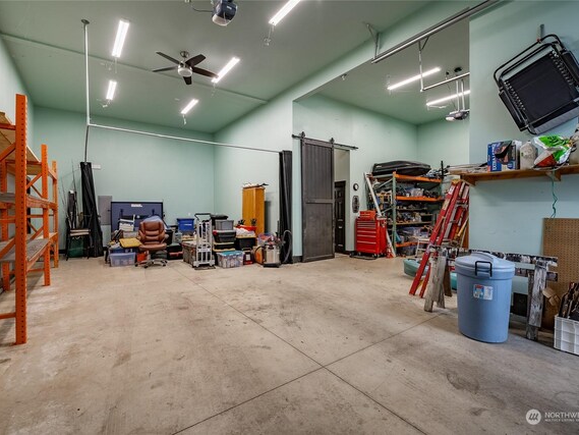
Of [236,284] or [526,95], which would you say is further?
[236,284]

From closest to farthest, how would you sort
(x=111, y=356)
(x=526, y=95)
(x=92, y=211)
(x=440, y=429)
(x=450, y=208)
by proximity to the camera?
(x=440, y=429), (x=111, y=356), (x=526, y=95), (x=450, y=208), (x=92, y=211)

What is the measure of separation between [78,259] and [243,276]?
485 cm

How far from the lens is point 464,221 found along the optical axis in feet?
12.5

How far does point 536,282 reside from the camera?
246 cm

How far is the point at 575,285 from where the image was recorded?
2.41 metres

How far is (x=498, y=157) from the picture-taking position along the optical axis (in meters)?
2.81

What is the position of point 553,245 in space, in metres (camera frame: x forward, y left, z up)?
(2.72, -2.60, -0.27)

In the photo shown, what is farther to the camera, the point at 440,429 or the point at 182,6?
the point at 182,6

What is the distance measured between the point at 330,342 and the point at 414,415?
2.95 ft

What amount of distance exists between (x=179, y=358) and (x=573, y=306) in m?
3.29

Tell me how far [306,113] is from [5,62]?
580 centimetres

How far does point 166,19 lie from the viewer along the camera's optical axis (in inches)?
156

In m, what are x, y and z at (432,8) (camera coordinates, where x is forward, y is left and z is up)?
(3.82, -2.03, 2.97)

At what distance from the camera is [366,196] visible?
7.58 m

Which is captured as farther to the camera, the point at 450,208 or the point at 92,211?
the point at 92,211

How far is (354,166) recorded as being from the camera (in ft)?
24.0

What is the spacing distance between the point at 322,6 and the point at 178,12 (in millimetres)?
2150

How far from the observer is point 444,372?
1943 millimetres

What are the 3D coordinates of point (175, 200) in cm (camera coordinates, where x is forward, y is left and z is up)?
(897, 406, 61)

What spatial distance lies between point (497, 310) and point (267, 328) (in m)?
2.07

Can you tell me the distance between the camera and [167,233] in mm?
6573

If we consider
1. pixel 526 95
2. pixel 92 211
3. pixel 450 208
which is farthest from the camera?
pixel 92 211
